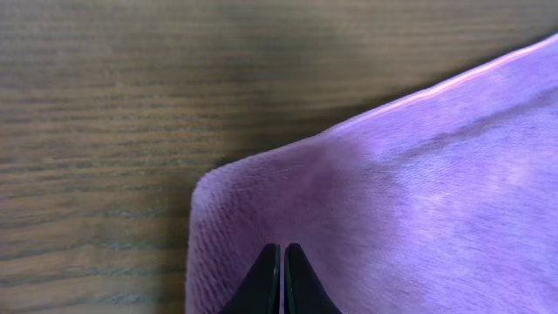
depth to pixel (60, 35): 13.3 cm
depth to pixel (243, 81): 14.0 cm
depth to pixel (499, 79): 16.0 cm
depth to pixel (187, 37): 14.2 cm
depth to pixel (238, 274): 11.4 cm
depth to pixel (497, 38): 17.5 cm
